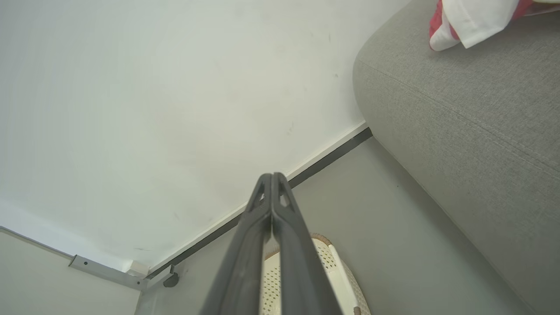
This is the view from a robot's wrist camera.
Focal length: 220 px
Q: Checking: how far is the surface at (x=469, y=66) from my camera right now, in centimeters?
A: About 24.5 cm.
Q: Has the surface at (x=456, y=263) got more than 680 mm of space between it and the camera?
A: No.
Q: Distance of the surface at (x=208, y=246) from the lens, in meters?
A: About 0.977 m.
